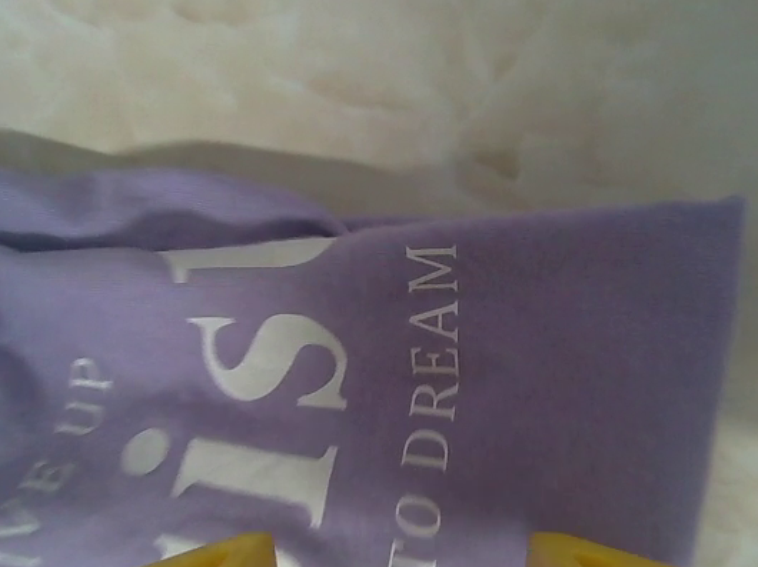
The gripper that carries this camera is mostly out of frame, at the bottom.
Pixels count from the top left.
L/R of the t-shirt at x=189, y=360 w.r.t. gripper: left
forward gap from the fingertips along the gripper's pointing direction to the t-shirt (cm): 3.8
